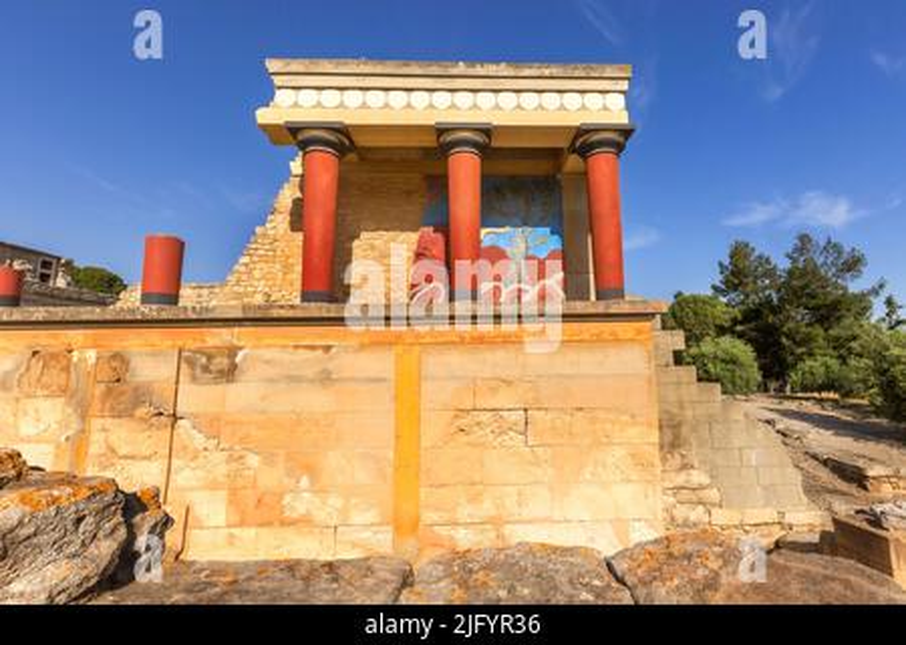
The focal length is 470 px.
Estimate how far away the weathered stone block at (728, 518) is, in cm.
574.6
